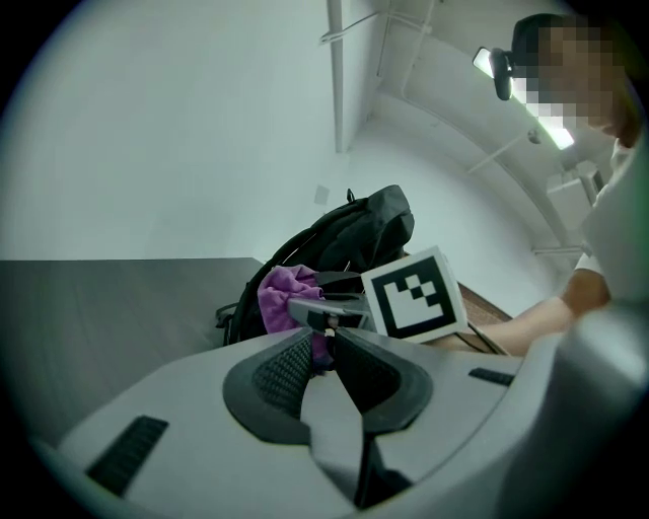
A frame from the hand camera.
### Of the two, the backpack at (350,237) and the cloth at (284,293), which one is farther back? Reply in plain English.
Looks like the backpack.

### Okay, pixel (342,393) versus pixel (218,161): which one's closer to the camera? Reply in plain English.
Should be pixel (342,393).

### Is pixel (236,235) nearer to the camera than pixel (218,177), or the other way round? Reply in plain English.
Looks like pixel (218,177).

### how far away is pixel (392,140) from the camera in this shot
Answer in inches. Reply in plain English.
67.8 in or so.

### how far is it the backpack at (350,237) to the cloth at (284,293)
Answer in inches. Reply in plain English.
About 5.6 in.

